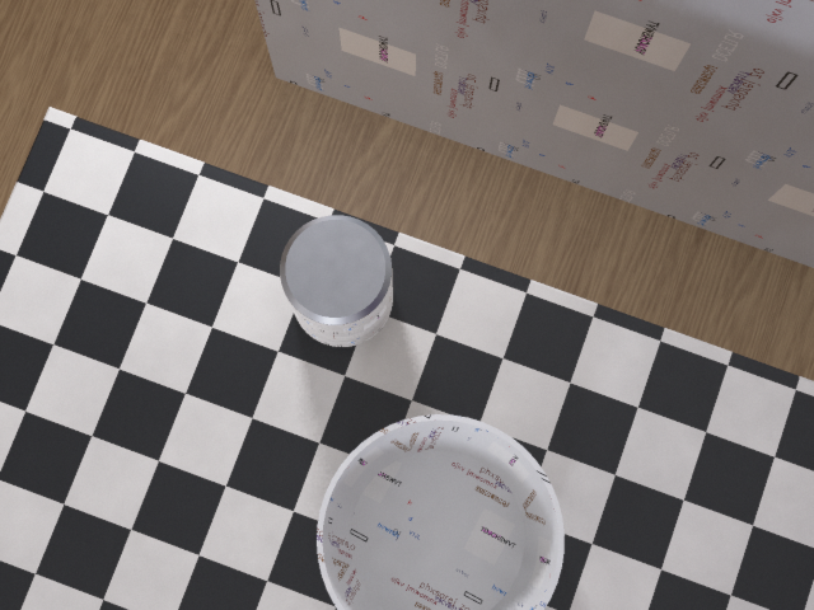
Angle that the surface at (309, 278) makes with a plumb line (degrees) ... 90
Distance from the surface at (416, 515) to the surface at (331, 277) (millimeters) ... 195
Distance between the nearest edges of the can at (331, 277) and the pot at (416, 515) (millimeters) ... 69
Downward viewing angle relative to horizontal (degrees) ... 80
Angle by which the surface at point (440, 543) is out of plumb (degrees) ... 90
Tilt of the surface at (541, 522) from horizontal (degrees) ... 76
